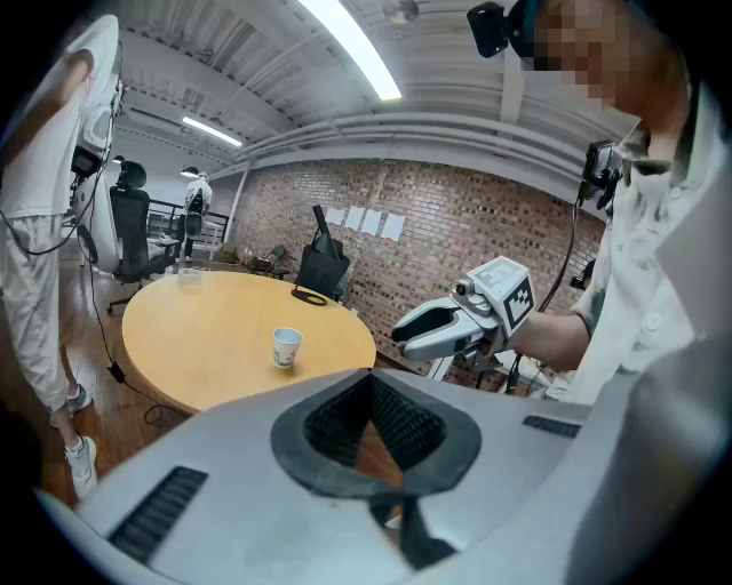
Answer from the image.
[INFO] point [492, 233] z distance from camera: 1.4 meters
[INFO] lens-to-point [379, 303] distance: 2.0 meters
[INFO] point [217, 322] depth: 0.5 meters
